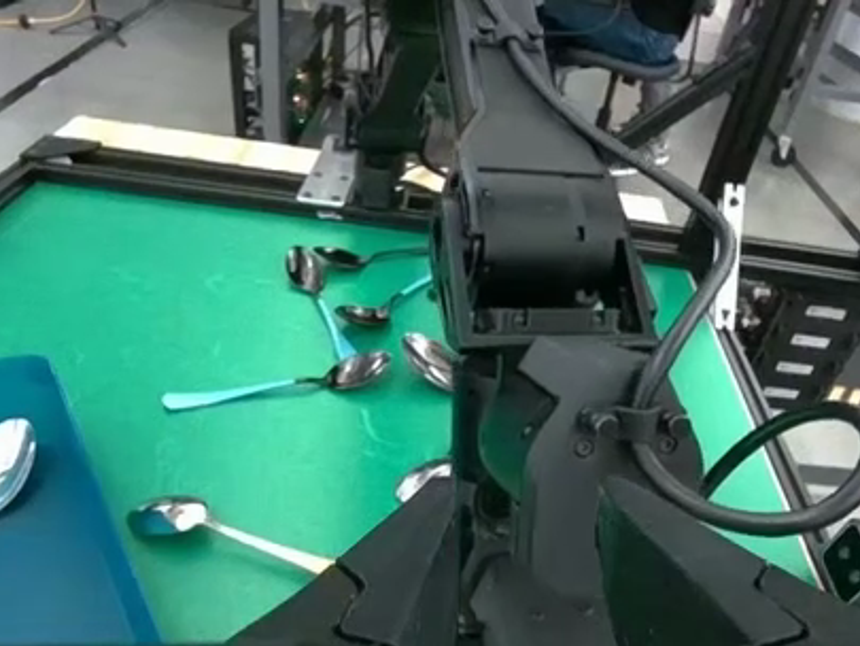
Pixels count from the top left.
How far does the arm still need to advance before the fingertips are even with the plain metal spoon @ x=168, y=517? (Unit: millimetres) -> 266 millimetres
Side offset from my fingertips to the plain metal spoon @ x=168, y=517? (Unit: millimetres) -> Left: 191 millimetres
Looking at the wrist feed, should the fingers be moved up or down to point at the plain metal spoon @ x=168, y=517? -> Down
